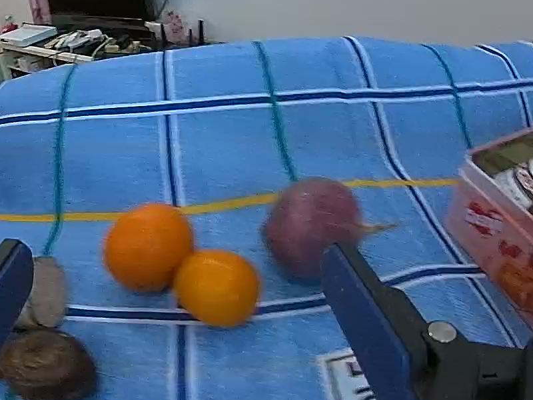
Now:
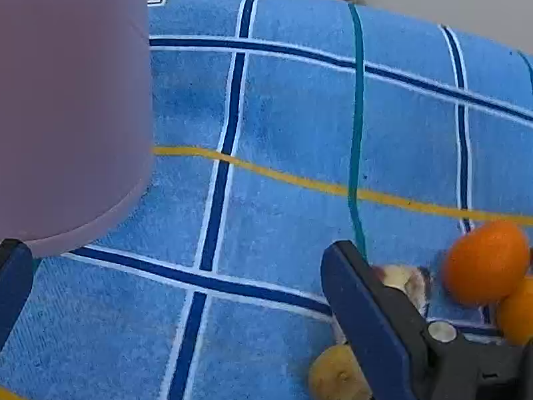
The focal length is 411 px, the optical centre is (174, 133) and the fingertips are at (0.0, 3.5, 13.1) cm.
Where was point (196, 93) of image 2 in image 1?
out of view
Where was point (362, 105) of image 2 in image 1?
[61, 145]
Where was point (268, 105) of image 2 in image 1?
out of view
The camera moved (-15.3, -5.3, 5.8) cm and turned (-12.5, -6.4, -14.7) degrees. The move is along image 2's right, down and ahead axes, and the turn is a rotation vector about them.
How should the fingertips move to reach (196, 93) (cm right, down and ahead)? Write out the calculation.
In image 1: out of view, so can't triangulate
Estimated depth: about 25.7 cm
Right of the camera = (x - centre x) * depth / focal length = (196 - 174) * 25.7 / 411 = 1.4 cm
Down from the camera = (y - centre y) * depth / focal length = (93 - 133) * 25.7 / 411 = -2.5 cm
From the fingertips = (right, down, depth) - fingertips = (1.4, -2.5, 25.7) - (0.0, 3.5, 13.1) = (1.4, -6.0, 12.6) cm
Would closing now pinch that exact spot? no
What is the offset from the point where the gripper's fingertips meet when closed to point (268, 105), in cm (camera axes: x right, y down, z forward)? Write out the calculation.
In image 1: out of view, so can't triangulate
Estimated depth: about 24.2 cm
Right of the camera: about 5.7 cm
Down from the camera: about -1.7 cm
From the fingertips = (right, down, depth) - fingertips = (5.7, -1.7, 24.2) - (0.0, 3.5, 13.1) = (5.7, -5.2, 11.1) cm
Would closing now pinch that exact spot? no
